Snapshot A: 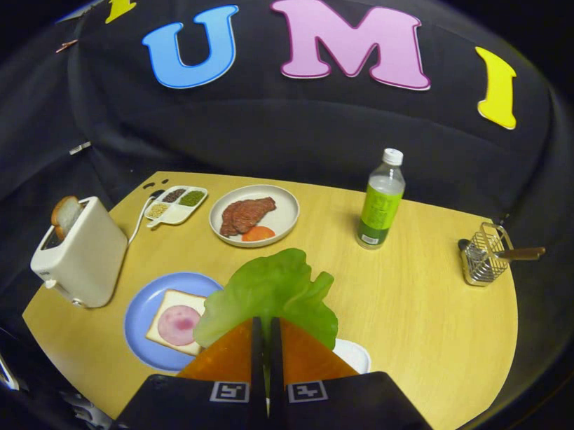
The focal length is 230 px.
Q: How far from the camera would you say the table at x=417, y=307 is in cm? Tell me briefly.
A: The table at x=417, y=307 sits about 32.7 centimeters away.
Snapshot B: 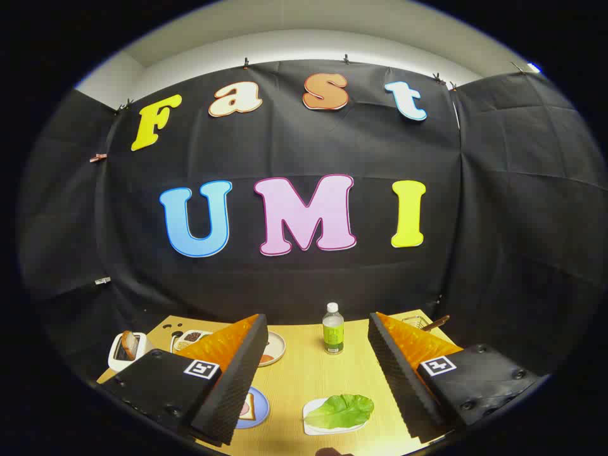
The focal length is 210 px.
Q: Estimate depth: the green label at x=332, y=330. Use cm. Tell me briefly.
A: Around 51.8 centimeters.
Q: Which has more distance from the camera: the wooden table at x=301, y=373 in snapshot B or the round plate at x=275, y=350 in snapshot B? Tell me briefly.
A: The round plate is the farther one.
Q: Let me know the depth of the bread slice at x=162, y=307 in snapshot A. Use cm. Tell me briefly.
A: The bread slice at x=162, y=307 in snapshot A sits about 31.1 centimeters away.
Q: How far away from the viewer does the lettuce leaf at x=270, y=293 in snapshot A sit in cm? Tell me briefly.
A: Close to 15.5 centimeters.
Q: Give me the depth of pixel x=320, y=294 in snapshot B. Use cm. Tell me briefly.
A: It's 80.1 centimeters away.
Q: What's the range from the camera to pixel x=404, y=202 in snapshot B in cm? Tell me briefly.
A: 77.1 centimeters from the camera.
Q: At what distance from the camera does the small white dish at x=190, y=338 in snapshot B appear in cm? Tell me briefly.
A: Close to 60.1 centimeters.
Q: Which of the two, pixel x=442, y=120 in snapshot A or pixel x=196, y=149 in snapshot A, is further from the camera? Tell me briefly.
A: Pixel x=196, y=149 in snapshot A.
